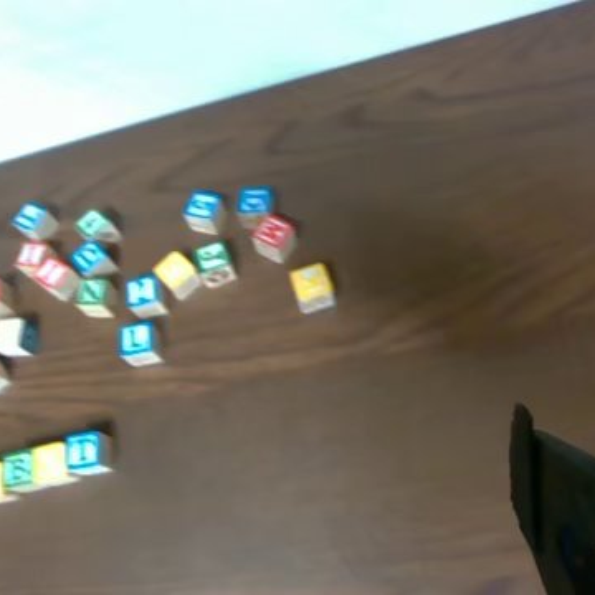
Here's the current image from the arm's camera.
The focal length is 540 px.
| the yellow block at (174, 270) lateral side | Left. |
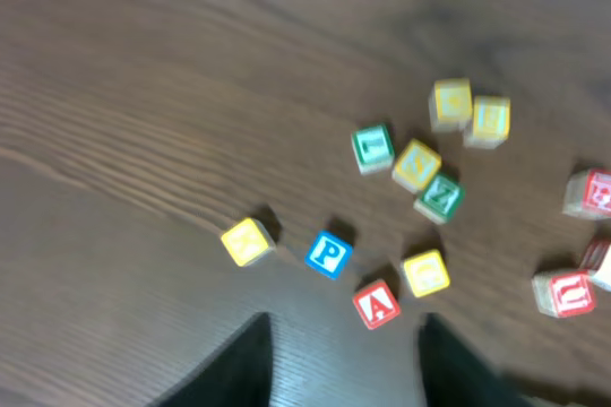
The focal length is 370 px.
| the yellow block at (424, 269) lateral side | Right. |
